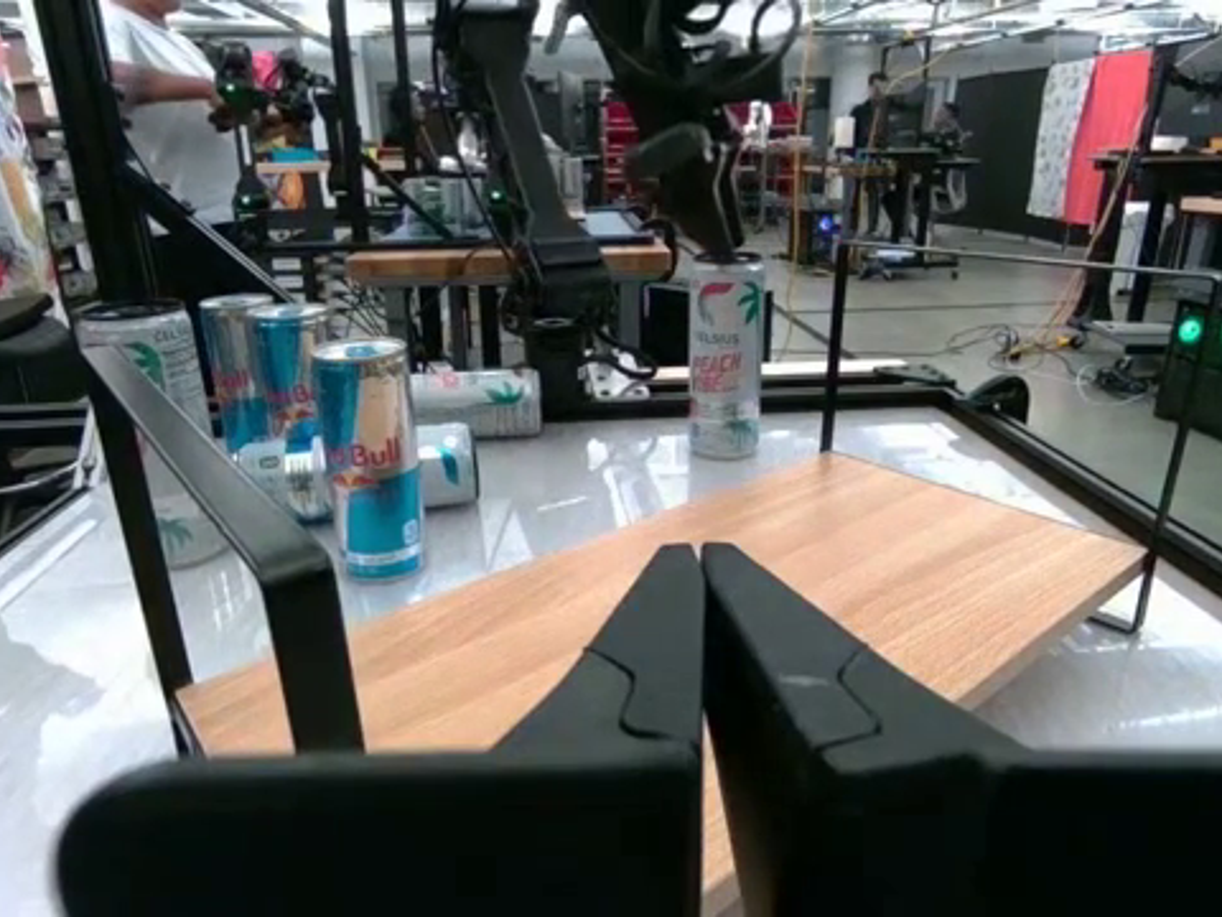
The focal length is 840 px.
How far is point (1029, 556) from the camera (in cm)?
38.9
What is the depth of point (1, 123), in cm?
343.5
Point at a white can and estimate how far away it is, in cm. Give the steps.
Position in the image: (446, 436)
Edges: (443, 423), (452, 502)
Apparent size = √((452 − 443)² + (502 − 423)²) = 80 px
Actual size ≈ 5.6 cm
Distance from the camera = focal length × actual size / apparent size = 840 × 5.6 / 80 = 58.8 cm
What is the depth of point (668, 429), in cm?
72.5
